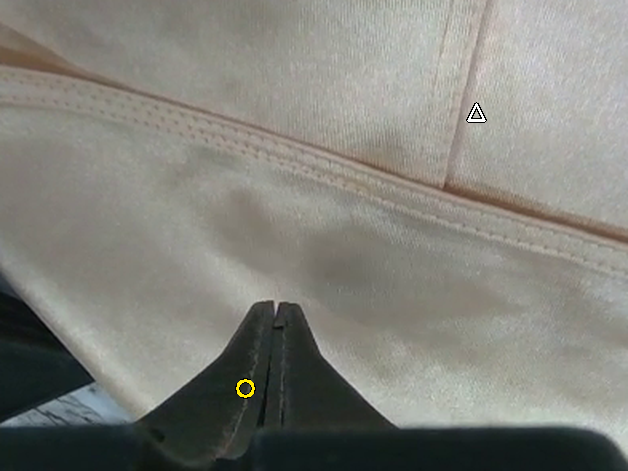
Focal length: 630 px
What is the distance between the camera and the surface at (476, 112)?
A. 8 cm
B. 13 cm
B
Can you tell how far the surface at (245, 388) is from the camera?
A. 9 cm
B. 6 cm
A
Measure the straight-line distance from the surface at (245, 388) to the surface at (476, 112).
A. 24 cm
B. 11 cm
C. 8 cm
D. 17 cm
C
